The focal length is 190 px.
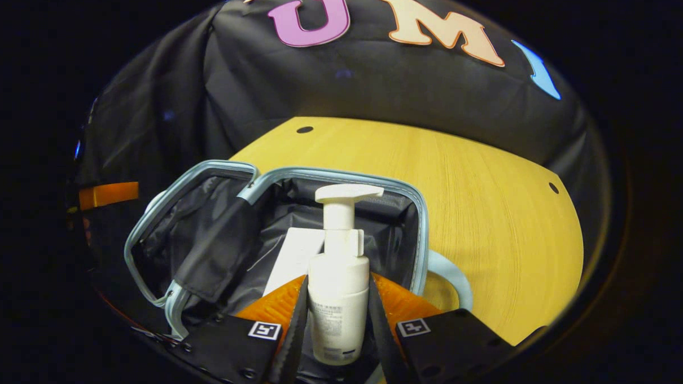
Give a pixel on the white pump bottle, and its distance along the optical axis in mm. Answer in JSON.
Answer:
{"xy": [338, 292], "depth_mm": 94}

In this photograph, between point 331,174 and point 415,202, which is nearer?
point 415,202

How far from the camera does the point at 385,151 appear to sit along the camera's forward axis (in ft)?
1.400

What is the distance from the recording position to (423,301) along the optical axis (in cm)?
8.1

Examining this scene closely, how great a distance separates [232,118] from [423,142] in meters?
0.802

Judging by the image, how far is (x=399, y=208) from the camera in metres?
0.218

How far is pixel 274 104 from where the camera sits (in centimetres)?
61.6

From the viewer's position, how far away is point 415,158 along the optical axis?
403 millimetres

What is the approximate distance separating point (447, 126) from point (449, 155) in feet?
0.580

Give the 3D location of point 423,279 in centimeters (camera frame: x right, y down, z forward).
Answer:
(7.1, 8.4, 12.6)

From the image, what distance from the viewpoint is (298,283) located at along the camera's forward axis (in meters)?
0.114

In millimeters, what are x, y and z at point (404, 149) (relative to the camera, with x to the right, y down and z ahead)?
(162, -127, 435)

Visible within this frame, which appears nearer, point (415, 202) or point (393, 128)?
point (415, 202)

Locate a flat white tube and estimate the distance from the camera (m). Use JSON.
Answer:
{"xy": [293, 258], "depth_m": 0.214}

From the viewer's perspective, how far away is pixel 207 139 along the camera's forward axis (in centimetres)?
65.3

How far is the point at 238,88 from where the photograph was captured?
1.835 feet

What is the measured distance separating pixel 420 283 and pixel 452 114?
57.5cm

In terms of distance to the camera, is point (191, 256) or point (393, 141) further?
point (393, 141)

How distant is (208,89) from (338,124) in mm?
661

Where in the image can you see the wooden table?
(500, 219)
